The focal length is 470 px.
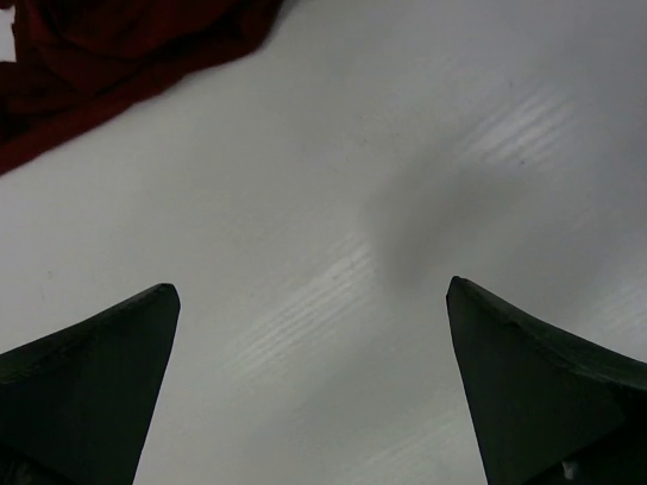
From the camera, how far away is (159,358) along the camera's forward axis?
0.441 ft

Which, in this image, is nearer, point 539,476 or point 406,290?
point 539,476

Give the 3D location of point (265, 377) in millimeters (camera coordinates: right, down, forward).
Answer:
(-35, 82, 288)

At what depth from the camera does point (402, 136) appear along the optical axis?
24.7 cm

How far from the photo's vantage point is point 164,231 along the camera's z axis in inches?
11.80

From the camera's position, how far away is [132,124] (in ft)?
0.981

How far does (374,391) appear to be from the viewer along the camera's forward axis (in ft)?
0.877

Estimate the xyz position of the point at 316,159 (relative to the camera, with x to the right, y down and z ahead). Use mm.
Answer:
(-4, -46, 263)

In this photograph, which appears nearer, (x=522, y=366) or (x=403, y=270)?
(x=522, y=366)

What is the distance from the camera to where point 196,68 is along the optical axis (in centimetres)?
27.5

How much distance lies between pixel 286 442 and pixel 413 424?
0.080 metres

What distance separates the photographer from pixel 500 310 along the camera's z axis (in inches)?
4.45

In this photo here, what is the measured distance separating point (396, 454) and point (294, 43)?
239 millimetres

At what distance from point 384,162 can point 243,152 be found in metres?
0.085

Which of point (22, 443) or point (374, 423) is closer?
point (22, 443)

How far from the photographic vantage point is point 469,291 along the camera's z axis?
0.131 meters

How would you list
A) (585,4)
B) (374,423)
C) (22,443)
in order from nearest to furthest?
(22,443)
(585,4)
(374,423)

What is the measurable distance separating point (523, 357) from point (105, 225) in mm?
291

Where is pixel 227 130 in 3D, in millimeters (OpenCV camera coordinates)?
(-57, -67, 278)

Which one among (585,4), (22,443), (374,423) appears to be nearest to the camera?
(22,443)

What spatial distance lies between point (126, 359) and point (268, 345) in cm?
17.6

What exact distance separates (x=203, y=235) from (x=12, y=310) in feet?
0.582

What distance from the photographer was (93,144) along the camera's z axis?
0.311m
